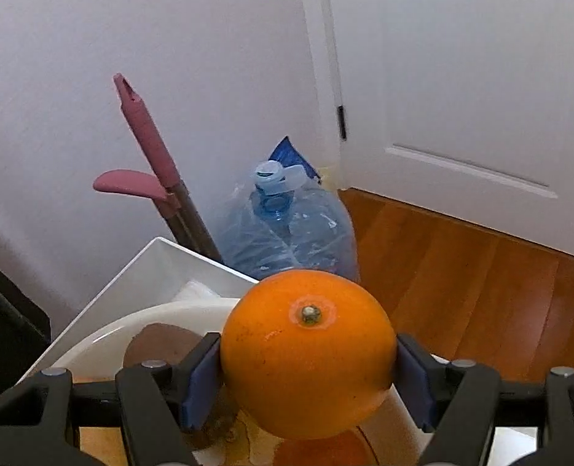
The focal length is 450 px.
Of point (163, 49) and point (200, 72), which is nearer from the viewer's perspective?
point (163, 49)

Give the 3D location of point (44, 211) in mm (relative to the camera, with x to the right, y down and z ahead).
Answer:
(-392, -35, 668)

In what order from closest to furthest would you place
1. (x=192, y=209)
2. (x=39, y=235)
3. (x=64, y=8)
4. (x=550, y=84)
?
(x=192, y=209)
(x=64, y=8)
(x=39, y=235)
(x=550, y=84)

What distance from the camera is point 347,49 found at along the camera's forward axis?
1102 millimetres

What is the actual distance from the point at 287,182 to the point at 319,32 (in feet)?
1.683

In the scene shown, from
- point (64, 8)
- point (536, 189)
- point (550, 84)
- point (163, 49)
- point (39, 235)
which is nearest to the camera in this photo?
point (64, 8)

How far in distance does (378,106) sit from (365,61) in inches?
5.23

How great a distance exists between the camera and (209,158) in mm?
972

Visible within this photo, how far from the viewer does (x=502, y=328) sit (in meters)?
1.035

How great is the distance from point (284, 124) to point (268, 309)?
1.090m

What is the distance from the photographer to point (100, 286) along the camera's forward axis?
81.7 centimetres

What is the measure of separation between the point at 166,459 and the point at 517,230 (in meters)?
1.302

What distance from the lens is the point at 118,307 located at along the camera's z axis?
0.791 feet

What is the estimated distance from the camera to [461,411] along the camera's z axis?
0.242 feet

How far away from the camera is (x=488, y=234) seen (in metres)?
1.234

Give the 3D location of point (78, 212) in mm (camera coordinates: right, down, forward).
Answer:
(-356, -35, 728)

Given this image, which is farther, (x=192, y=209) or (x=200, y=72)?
(x=200, y=72)

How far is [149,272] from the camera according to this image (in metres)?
0.254

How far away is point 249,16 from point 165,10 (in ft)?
0.799

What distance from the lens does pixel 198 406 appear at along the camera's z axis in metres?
0.103

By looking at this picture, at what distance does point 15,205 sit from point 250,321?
2.124 ft

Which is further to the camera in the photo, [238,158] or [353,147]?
[353,147]

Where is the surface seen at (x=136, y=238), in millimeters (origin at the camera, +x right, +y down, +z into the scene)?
(-294, 11, 861)
